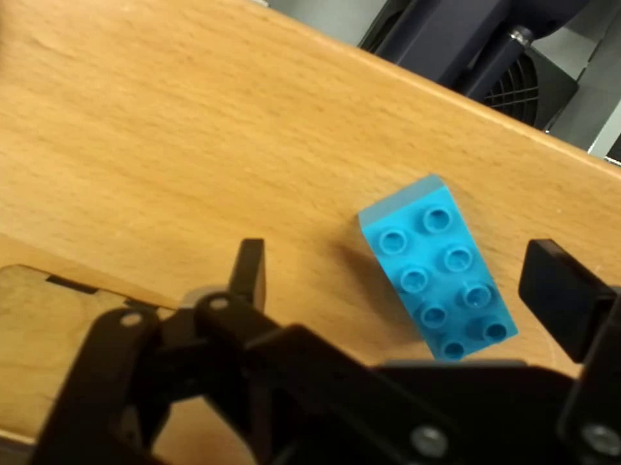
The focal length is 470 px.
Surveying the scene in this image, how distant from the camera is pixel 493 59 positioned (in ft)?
0.866

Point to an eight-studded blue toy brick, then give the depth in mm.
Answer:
(434, 270), 163 mm

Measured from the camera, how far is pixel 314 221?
0.180 metres

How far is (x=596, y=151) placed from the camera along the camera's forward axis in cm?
28.1

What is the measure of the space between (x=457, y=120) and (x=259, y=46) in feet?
0.236

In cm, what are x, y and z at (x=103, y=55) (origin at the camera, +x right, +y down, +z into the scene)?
(-7.1, -6.1, 16.3)

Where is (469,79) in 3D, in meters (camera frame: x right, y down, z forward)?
(0.090, -0.087, 0.269)

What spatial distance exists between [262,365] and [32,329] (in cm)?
10.7

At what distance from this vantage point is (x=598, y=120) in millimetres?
282

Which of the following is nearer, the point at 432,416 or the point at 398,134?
the point at 432,416

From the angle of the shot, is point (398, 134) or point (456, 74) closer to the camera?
point (398, 134)

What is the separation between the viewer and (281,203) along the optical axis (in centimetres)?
17.8

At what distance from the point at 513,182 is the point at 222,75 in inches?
4.32

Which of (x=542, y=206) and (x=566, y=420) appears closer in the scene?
(x=566, y=420)

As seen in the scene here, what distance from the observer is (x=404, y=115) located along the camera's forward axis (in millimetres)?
165

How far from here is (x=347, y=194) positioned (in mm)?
175

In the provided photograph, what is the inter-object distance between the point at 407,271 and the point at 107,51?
12.7cm

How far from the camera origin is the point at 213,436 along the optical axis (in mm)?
217
